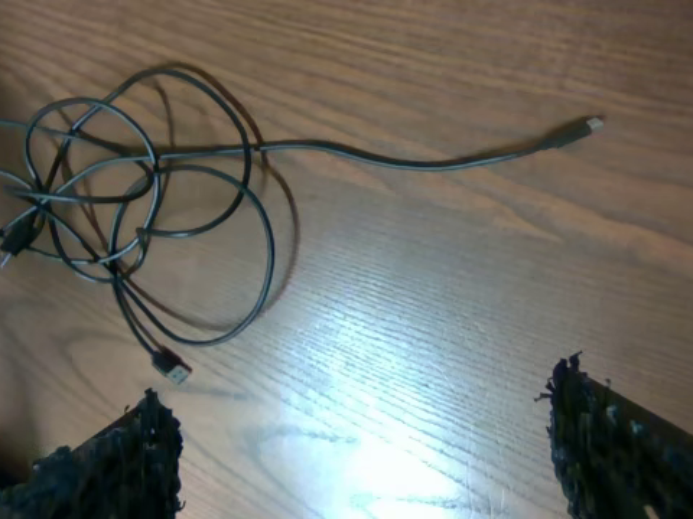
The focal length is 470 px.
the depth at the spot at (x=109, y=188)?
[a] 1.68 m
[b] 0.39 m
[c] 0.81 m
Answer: b
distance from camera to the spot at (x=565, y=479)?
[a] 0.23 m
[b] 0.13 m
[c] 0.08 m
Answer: c
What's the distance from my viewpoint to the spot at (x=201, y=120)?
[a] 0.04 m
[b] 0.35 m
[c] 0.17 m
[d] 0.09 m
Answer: b
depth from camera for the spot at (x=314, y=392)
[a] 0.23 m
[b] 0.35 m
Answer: b
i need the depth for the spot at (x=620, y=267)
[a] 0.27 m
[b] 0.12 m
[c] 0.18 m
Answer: a
